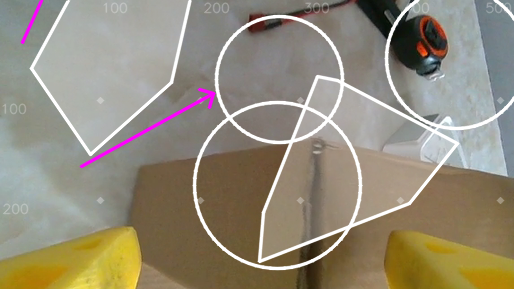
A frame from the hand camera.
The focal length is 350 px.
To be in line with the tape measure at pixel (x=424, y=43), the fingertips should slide 16 cm right.
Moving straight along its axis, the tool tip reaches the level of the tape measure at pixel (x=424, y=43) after 28 cm.
